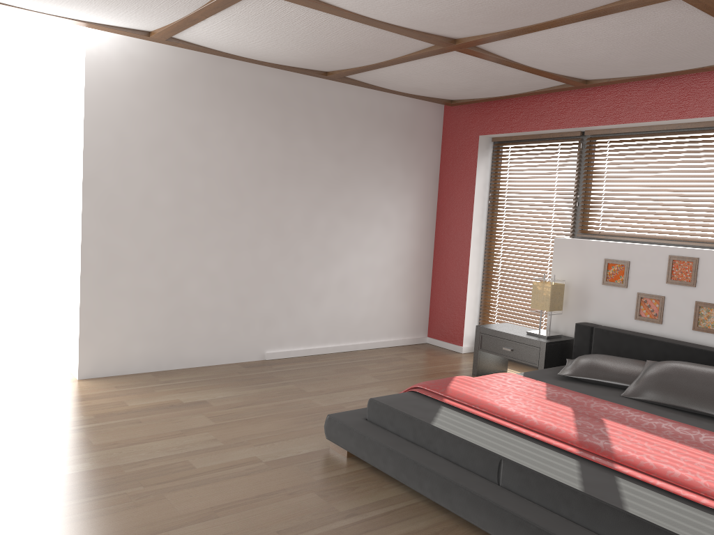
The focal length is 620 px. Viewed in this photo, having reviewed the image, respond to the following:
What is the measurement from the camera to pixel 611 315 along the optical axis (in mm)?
4686

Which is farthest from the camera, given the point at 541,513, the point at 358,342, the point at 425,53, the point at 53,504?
the point at 358,342

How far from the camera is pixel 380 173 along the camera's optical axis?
5.83 metres

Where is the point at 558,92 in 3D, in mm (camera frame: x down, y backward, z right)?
(-1460, -5170, 1682)

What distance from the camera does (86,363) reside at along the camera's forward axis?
441 cm

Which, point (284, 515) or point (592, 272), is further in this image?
point (592, 272)

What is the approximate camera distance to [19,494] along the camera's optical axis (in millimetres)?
2671

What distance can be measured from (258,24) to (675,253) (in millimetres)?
3164

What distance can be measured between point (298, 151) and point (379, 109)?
0.97 m

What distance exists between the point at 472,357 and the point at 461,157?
1.94 m

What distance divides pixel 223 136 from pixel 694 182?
3.53 metres

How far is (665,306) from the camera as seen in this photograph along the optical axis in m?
4.36

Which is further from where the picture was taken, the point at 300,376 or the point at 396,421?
the point at 300,376

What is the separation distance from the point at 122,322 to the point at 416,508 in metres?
2.74

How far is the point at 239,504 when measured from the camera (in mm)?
2705

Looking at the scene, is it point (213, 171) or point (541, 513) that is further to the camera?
point (213, 171)

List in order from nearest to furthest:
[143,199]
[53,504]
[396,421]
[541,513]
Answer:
1. [541,513]
2. [53,504]
3. [396,421]
4. [143,199]

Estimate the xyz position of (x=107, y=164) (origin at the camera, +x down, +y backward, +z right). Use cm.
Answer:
(-73, -435, -176)

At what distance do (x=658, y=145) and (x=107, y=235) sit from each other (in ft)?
13.5

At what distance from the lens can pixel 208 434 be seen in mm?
3507

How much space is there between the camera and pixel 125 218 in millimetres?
4466

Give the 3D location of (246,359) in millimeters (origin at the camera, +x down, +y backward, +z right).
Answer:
(775, -5185, -927)

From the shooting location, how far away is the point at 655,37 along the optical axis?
3330 mm
